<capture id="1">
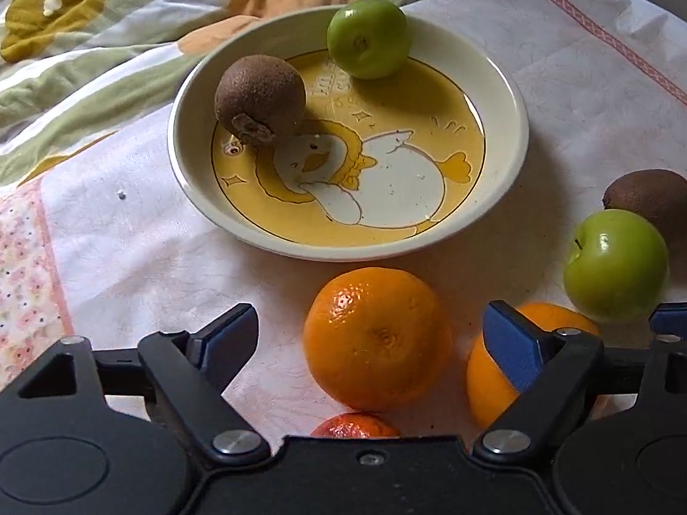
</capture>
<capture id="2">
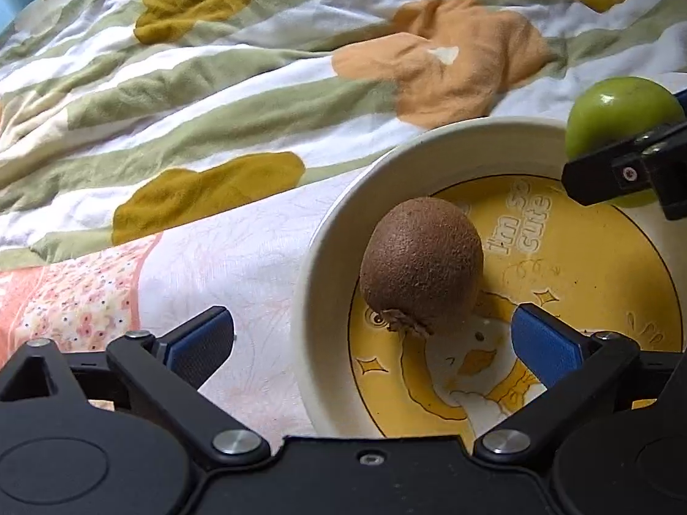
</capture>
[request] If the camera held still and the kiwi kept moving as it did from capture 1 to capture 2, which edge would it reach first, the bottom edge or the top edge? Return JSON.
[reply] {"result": "the bottom edge"}
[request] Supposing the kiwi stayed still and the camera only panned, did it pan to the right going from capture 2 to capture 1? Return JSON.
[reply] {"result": "yes"}
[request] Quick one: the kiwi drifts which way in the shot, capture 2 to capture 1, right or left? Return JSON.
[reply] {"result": "left"}
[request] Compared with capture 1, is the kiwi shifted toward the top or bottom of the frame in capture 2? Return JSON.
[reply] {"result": "bottom"}
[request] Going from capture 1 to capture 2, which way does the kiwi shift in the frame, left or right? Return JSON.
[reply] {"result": "right"}
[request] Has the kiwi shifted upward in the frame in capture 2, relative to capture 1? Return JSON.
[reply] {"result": "no"}
